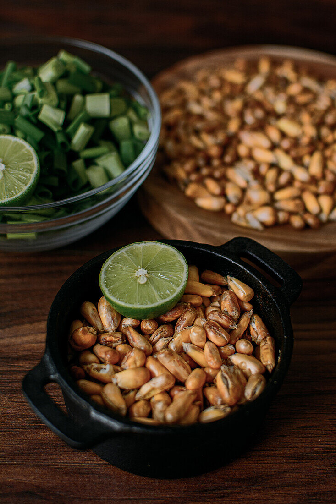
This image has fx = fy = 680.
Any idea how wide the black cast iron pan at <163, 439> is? 12.0 cm
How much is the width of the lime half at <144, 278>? 4.8 cm
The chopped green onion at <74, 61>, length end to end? 2.6 cm
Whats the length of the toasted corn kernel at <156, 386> 2.2 cm
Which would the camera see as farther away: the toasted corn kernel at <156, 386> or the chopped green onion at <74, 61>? The chopped green onion
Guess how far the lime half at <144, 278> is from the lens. 36.7 cm
